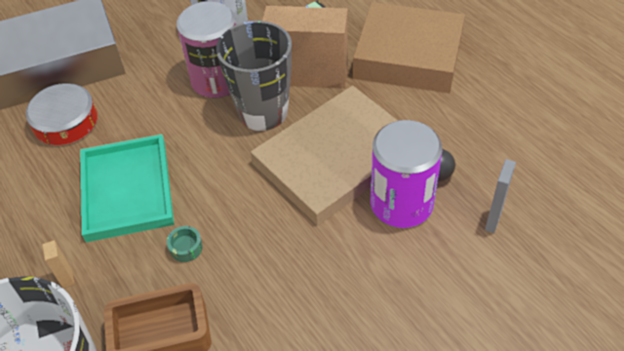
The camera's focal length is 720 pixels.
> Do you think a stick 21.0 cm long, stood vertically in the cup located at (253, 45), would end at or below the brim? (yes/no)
No.
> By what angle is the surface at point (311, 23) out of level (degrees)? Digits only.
0
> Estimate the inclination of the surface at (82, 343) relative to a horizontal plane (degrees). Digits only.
88
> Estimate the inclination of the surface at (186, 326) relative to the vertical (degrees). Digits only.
90
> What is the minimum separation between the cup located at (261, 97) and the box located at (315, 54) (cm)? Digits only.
0.8
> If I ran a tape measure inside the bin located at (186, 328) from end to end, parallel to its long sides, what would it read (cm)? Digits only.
8.5
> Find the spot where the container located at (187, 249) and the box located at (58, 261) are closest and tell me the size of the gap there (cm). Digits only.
10.9
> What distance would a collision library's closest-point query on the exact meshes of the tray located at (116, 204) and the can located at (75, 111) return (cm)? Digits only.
2.8
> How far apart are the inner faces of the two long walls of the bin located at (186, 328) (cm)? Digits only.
5.0
